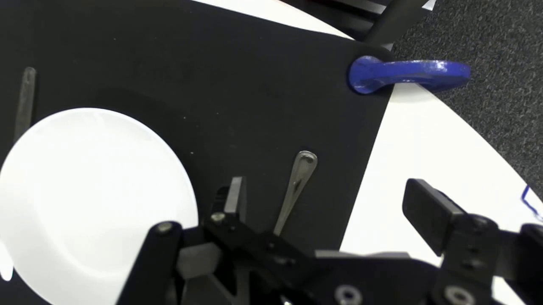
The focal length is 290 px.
Tell me the distance from the viewpoint to the point at (493,169). Give it in millimeters. Leave out the unit.

233

Tell me the distance from the viewpoint to the white plate near (98,190). Give it in millimeters. Leave out the unit.

272

Tell me the distance from the viewpoint to the point at (518,247). Give it in millimeters. Leave out the unit.

107

